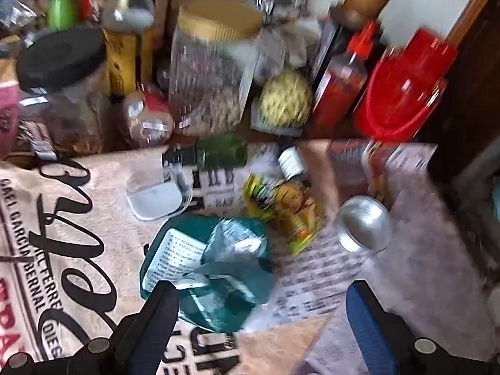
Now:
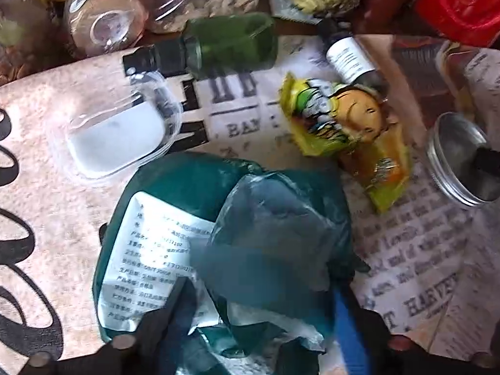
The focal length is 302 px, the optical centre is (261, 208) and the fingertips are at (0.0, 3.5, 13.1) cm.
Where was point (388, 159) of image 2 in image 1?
[300, 225]
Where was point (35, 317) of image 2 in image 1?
[99, 288]
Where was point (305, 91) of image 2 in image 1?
[258, 186]
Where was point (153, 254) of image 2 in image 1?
[175, 259]
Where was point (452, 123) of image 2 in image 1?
[355, 204]
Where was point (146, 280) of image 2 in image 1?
[169, 271]
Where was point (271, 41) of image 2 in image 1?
[244, 153]
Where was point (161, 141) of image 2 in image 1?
[180, 205]
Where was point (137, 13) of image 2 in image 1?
[168, 122]
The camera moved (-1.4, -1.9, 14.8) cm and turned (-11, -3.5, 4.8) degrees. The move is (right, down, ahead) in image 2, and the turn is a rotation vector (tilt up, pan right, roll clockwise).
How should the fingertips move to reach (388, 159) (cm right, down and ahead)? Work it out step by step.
Match in image 1: (300, 225)
Lens distortion: too large to triangulate
Depth ≈ 16.2 cm
Right of the camera ≈ 7.3 cm
Down from the camera ≈ -2.8 cm
Offset = (right, down, depth) − fingertips = (7.3, -2.8, 16.2) − (0.0, 3.5, 13.1) = (7.3, -6.3, 3.1) cm
Is that point where the fingertips would close? no
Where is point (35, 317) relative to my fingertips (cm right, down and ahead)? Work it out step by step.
Match in image 1: (99, 288)
Lens distortion: too large to triangulate
Depth ≈ 11.3 cm
Right of the camera ≈ -11.5 cm
Down from the camera ≈ 5.5 cm
Offset = (right, down, depth) − fingertips = (-11.5, 5.5, 11.3) − (0.0, 3.5, 13.1) = (-11.5, 2.0, -1.8) cm
Is that point where the fingertips would close? no
